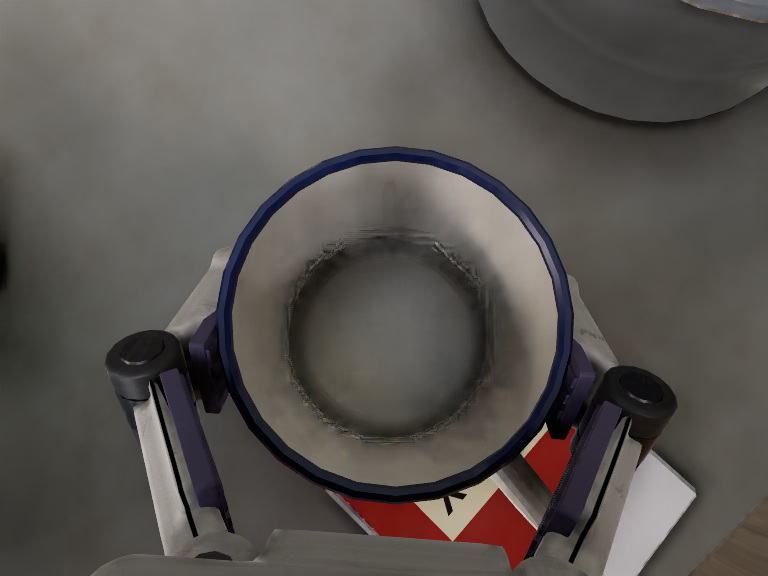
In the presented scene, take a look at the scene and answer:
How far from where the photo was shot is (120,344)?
3.76 inches

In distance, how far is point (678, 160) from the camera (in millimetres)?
248

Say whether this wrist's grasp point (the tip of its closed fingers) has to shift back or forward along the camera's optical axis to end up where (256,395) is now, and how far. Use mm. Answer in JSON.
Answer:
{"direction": "back", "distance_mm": 26}

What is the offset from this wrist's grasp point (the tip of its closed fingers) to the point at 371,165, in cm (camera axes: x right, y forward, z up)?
(-0.6, -2.0, 3.6)

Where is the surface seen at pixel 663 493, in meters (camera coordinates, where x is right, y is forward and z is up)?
(0.131, 0.208, -0.097)

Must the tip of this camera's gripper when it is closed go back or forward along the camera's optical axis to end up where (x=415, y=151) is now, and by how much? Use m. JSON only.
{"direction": "back", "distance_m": 0.025}

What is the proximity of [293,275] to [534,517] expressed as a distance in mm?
106

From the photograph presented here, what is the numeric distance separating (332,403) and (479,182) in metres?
0.110

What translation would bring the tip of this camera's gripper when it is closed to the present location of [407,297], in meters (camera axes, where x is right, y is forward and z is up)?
(0.007, 0.051, 0.000)

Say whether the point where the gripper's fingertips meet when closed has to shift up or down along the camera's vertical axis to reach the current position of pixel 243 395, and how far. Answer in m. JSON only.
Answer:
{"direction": "down", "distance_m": 0.021}

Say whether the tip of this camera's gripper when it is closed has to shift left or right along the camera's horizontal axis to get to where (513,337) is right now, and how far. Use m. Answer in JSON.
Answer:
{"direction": "right", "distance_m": 0.039}

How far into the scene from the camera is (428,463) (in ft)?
0.395

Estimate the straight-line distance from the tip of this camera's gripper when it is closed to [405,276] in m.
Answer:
0.053

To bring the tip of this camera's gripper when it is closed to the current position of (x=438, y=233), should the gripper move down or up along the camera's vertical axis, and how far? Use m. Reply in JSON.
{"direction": "up", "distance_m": 0.024}

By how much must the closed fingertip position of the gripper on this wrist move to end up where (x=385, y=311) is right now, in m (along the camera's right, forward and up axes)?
(-0.002, 0.050, -0.006)

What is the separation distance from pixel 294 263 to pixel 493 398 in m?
0.080

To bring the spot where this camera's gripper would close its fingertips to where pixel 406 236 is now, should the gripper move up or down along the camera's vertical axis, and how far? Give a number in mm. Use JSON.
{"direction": "up", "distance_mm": 25}

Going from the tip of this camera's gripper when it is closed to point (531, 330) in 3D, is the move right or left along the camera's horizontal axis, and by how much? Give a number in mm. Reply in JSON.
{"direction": "right", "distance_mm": 40}

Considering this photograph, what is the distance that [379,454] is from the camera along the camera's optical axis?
0.137 m

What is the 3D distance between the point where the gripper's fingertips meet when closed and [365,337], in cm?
5.2
